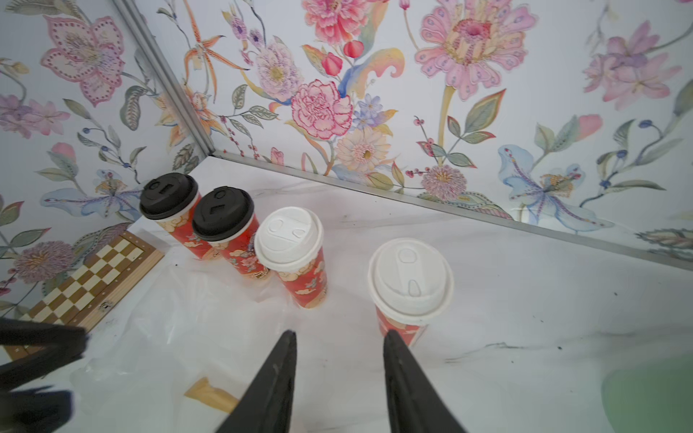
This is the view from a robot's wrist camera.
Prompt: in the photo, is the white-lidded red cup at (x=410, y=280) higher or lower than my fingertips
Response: higher

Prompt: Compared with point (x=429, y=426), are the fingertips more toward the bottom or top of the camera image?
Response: top

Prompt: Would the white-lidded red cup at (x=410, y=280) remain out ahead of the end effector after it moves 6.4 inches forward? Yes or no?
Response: no

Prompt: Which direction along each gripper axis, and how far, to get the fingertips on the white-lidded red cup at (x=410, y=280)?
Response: right: 2.8 inches, then down: 3.2 inches, then forward: 4.9 inches

